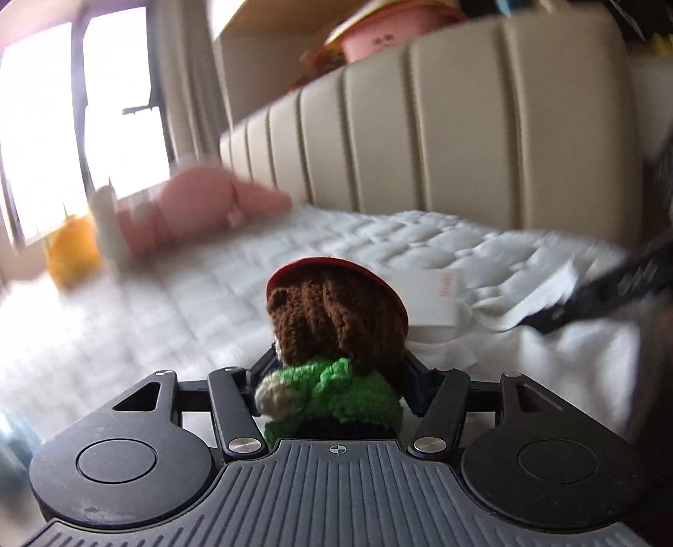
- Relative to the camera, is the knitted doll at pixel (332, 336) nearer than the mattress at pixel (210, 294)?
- yes
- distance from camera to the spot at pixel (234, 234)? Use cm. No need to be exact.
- about 67 cm
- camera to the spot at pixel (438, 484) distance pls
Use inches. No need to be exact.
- about 2 in
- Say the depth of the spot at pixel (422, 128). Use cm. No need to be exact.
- about 48 cm
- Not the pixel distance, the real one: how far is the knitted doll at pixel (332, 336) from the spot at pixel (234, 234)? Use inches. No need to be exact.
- about 24 in
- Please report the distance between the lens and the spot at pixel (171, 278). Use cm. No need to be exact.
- about 48 cm
